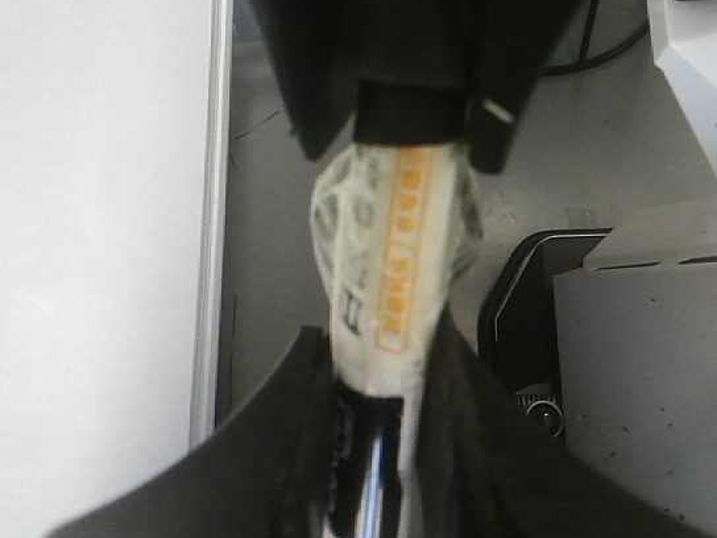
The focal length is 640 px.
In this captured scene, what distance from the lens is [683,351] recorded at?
23.85 inches

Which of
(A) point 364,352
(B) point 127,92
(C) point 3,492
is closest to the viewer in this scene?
(A) point 364,352

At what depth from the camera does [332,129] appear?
0.102 m

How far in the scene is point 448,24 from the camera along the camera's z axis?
80 mm

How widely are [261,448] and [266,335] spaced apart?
1.030 metres

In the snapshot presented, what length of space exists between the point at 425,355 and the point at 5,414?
272mm

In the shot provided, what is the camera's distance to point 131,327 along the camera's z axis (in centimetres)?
37.1

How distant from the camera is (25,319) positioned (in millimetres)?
322

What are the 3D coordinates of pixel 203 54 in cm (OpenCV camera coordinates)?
(-10.4, -14.4, 43.1)

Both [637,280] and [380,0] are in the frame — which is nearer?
[380,0]

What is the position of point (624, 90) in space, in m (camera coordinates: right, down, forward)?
(0.471, -0.316, 1.119)

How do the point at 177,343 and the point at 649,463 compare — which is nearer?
the point at 177,343

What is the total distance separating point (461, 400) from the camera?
0.308 ft

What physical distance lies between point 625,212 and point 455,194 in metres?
1.070

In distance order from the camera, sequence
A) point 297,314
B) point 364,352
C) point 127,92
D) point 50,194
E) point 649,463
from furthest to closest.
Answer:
point 297,314, point 649,463, point 127,92, point 50,194, point 364,352

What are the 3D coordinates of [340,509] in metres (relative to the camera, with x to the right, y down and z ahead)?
(-0.003, 0.043, 0.120)

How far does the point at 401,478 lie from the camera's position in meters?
0.118

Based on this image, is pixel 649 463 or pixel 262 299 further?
pixel 262 299

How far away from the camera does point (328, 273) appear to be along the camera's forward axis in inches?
4.48

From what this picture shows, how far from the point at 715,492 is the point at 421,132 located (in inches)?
23.51

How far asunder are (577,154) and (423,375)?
1.078 metres

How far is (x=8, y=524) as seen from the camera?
311 millimetres

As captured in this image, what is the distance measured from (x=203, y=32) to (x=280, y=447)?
1.336 ft
